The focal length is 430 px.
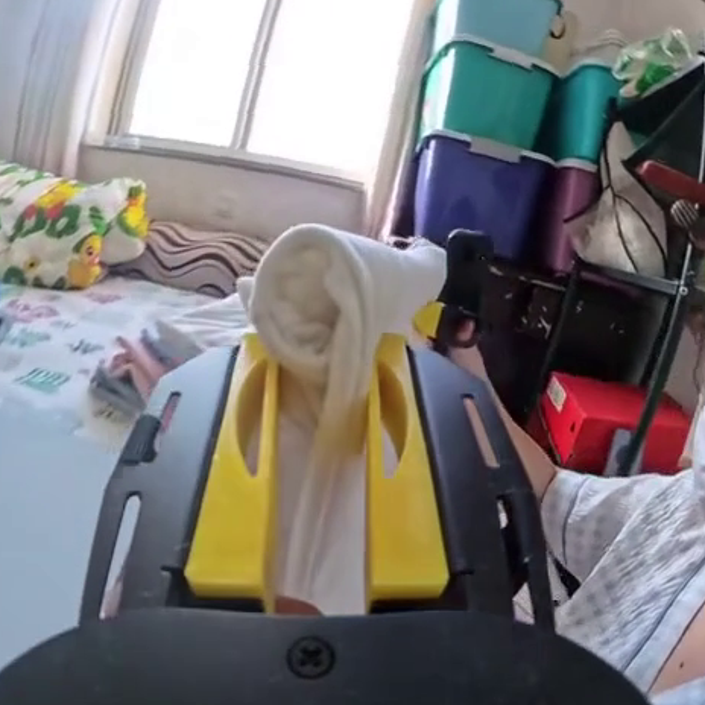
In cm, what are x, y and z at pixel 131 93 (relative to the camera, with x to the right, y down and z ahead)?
(-142.0, -167.0, 221.4)

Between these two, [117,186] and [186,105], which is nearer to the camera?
[117,186]

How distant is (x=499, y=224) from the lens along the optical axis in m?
1.458

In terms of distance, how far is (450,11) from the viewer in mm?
1353

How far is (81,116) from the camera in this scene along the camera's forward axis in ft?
6.425

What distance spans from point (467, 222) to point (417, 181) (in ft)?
1.350

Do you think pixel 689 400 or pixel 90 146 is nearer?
pixel 689 400

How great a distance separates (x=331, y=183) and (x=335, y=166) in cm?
25.3

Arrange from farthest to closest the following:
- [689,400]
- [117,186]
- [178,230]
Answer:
[178,230], [117,186], [689,400]

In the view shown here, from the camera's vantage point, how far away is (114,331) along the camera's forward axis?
1166 mm

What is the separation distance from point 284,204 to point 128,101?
1.375 meters

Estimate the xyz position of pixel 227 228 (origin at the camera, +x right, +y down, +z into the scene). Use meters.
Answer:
(-0.681, -0.673, 2.198)

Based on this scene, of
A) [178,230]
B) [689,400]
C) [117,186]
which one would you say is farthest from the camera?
[178,230]

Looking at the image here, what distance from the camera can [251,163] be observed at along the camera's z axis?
2.118 meters

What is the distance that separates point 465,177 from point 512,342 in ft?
2.040

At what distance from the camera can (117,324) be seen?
4.019 ft

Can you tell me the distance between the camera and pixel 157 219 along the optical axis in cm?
216.7

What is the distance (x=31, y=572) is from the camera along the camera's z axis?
0.373 metres

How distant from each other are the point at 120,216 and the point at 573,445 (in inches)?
75.43

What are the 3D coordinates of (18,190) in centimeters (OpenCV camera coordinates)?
(-148.0, -70.5, 144.9)

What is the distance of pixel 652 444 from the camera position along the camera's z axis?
995mm

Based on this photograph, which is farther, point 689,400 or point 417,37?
point 417,37

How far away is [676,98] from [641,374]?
1018mm
